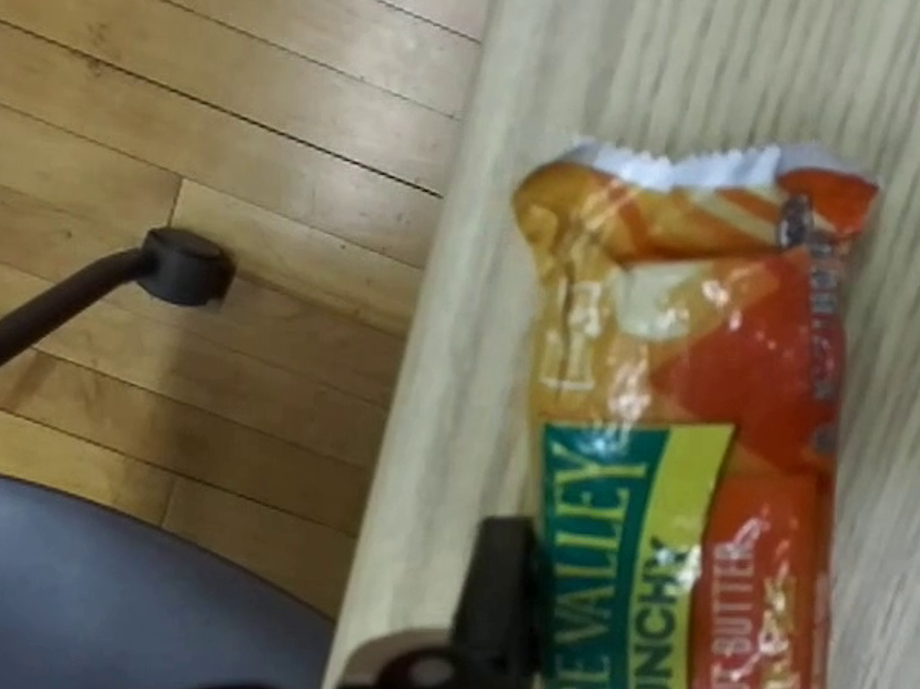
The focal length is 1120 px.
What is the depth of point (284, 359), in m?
0.900
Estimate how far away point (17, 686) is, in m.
0.474
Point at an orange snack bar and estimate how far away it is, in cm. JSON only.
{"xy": [693, 396], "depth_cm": 14.7}
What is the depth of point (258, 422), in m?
0.915
